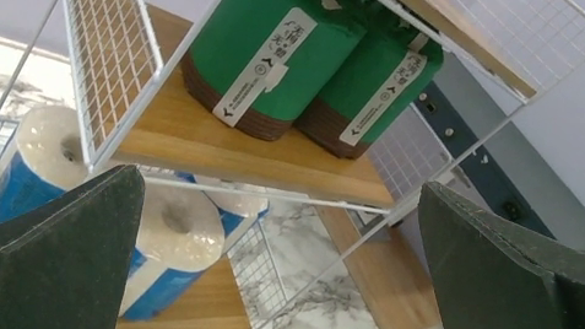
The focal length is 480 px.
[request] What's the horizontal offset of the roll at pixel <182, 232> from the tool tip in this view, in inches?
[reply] left 3.9 inches
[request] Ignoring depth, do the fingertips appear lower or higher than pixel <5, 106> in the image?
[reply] lower
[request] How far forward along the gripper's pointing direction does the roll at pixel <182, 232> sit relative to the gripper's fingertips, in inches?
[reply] about 5.3 inches
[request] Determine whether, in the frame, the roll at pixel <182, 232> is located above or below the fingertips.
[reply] below
